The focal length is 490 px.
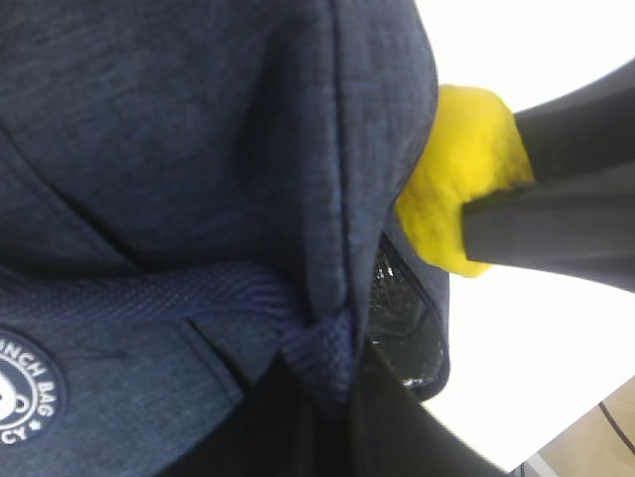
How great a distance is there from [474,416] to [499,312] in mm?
74

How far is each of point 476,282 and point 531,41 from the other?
0.569ft

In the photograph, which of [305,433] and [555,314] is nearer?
[305,433]

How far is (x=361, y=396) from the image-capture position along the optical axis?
0.268 feet

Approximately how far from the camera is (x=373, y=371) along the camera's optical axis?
0.295 feet

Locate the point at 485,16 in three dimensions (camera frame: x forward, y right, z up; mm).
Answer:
(335, 114, 140)

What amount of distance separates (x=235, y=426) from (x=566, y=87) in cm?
36.2

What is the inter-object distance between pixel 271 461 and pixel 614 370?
397 millimetres

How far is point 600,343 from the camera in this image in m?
0.370

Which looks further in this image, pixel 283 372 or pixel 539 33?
pixel 539 33

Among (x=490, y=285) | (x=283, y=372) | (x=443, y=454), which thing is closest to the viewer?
(x=443, y=454)

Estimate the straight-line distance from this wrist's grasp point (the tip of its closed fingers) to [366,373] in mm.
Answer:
32

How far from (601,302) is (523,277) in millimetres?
72

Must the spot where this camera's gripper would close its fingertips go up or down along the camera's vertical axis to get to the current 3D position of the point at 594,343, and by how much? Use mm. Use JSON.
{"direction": "down", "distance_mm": 59}

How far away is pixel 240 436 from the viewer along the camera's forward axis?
71mm

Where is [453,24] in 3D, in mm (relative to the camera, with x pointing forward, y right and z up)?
(327, 91, 132)

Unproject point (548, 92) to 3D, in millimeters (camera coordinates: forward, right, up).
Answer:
(350, 164, 92)

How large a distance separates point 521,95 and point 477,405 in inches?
8.59

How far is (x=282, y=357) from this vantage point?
95 mm

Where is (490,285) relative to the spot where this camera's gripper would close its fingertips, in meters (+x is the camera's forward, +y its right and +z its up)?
(0.222, 0.119, -0.012)

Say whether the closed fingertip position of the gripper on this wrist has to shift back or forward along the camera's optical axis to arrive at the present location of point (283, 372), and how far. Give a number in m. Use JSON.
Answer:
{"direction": "back", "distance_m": 0.031}

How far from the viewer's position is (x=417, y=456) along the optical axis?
6.5cm

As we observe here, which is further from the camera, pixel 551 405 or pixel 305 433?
pixel 551 405

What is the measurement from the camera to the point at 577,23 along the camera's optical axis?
1.171 ft

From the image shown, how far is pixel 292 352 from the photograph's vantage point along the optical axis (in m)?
0.097

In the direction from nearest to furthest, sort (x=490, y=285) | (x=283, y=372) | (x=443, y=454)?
(x=443, y=454), (x=283, y=372), (x=490, y=285)

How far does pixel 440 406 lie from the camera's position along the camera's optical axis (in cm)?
33.7
